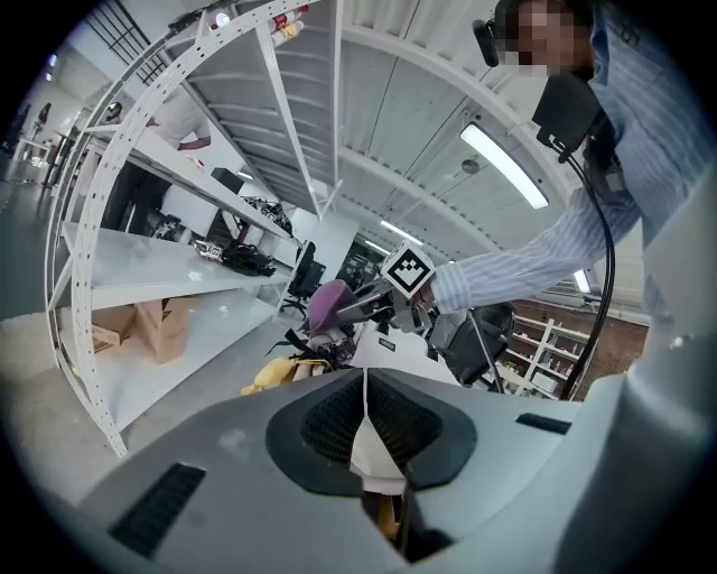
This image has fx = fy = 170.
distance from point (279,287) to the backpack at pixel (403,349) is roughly 2.04 meters
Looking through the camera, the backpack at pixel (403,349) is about 0.40 meters away.
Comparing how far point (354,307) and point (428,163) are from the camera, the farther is point (428,163).
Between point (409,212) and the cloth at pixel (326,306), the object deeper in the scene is point (409,212).
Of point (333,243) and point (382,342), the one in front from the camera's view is point (382,342).
